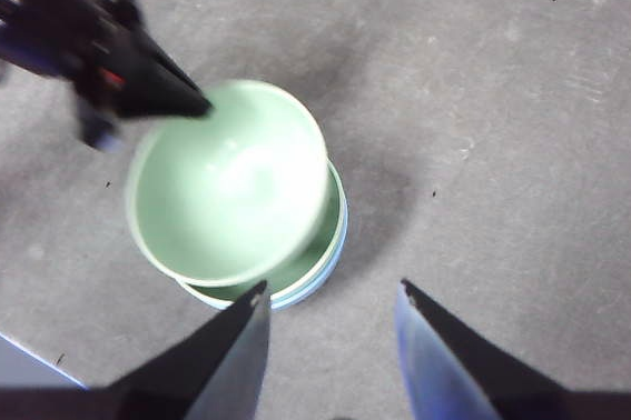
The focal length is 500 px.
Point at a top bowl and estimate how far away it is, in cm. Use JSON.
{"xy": [226, 191], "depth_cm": 35.3}
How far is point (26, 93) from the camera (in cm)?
54.5
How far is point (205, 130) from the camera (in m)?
0.343
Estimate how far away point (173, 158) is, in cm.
33.6
